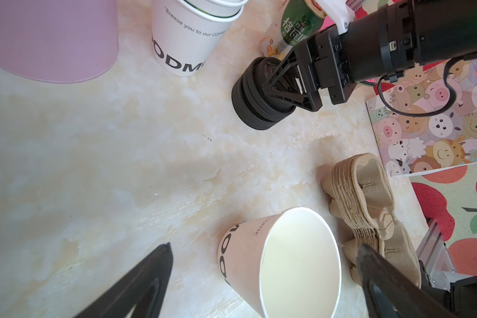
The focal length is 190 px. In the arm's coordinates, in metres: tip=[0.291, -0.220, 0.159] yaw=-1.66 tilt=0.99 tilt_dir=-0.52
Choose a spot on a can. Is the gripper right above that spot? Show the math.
Can: pixel (301, 16)
Going straight down, the gripper lands at: (188, 241)
Error right in the picture ~ 0.098 m
Error up in the picture ~ 0.284 m
Picture right, in the arm's axes = (cos(yaw), sin(yaw)) = (cos(-1.66), sin(-1.66)) = (-0.089, -0.996)
Picture up, in the arm's axes = (-sin(yaw), cos(yaw)) = (0.996, -0.089)
Move = error right * picture right + error up * picture up = 0.098 * (-0.089, -0.996) + 0.284 * (0.996, -0.089) = (0.274, -0.123) m
New position = tip + move = (0.291, -0.220) + (0.274, -0.123) = (0.565, -0.343) m
Distance to move = sqrt(0.274**2 + (-0.123)**2) = 0.300 m
Lined up (within 0.02 m)? 0.300 >= 0.02, so no
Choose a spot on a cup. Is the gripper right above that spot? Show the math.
Cup: pixel (259, 255)
Going straight down, the gripper lands at: (188, 241)
Error right in the picture ~ 0.026 m
Error up in the picture ~ -0.006 m
Picture right, in the arm's axes = (cos(yaw), sin(yaw)) = (cos(-1.66), sin(-1.66)) = (-0.089, -0.996)
Picture up, in the arm's axes = (-sin(yaw), cos(yaw)) = (0.996, -0.089)
Move = error right * picture right + error up * picture up = 0.026 * (-0.089, -0.996) + (-0.006) * (0.996, -0.089) = (-0.008, -0.025) m
New position = tip + move = (0.291, -0.220) + (-0.008, -0.025) = (0.283, -0.245) m
Distance to move = sqrt((-0.008)**2 + (-0.025)**2) = 0.026 m
Lined up (within 0.02 m)? 0.026 >= 0.02, so no
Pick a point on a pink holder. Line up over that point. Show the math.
Pink holder: pixel (55, 14)
Going straight down, the gripper lands at: (188, 241)
Error right in the picture ~ -0.128 m
Error up in the picture ~ 0.140 m
Picture right, in the arm's axes = (cos(yaw), sin(yaw)) = (cos(-1.66), sin(-1.66)) = (-0.089, -0.996)
Picture up, in the arm's axes = (-sin(yaw), cos(yaw)) = (0.996, -0.089)
Move = error right * picture right + error up * picture up = -0.128 * (-0.089, -0.996) + 0.140 * (0.996, -0.089) = (0.151, 0.115) m
New position = tip + move = (0.291, -0.220) + (0.151, 0.115) = (0.442, -0.105) m
Distance to move = sqrt(0.151**2 + 0.115**2) = 0.190 m
Lined up to begin with (within 0.02 m)? 0.190 >= 0.02, so no
